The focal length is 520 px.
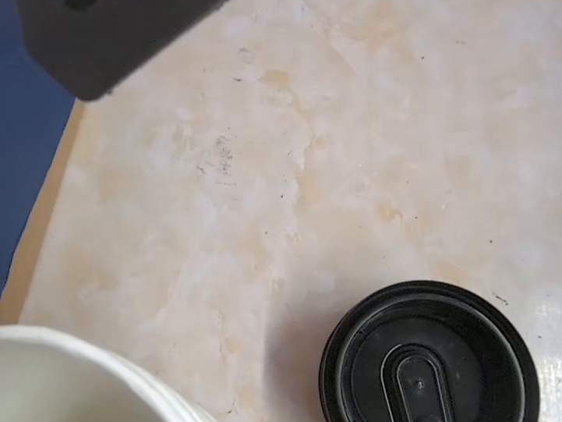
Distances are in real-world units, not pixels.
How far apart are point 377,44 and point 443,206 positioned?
117mm

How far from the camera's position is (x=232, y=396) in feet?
0.94

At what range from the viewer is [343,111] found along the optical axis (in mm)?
364

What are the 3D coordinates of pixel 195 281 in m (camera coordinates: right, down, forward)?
(-0.053, 0.040, 0.314)

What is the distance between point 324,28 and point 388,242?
15.3 cm

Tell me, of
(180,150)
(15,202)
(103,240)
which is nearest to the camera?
(15,202)

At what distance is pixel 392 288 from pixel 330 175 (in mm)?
94

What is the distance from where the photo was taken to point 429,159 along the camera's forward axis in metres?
0.35

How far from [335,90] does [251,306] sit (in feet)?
0.49

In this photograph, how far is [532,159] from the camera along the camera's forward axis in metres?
0.35

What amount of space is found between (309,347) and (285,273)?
0.143 feet

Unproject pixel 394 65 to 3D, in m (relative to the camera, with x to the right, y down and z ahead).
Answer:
(0.069, -0.088, 0.378)

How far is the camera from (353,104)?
1.200ft

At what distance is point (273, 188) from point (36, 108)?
0.15 meters

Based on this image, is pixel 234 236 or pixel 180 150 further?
pixel 180 150

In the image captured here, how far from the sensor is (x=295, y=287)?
31.5 cm

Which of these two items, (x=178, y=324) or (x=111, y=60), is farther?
(x=178, y=324)

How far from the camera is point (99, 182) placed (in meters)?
0.34

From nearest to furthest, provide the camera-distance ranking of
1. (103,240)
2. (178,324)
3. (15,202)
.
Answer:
(15,202) → (178,324) → (103,240)

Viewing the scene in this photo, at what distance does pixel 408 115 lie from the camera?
36.3cm

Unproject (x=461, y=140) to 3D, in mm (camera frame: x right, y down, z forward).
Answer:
(105, -39, 356)

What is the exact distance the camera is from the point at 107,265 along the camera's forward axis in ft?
1.04

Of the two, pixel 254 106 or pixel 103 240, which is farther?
pixel 254 106
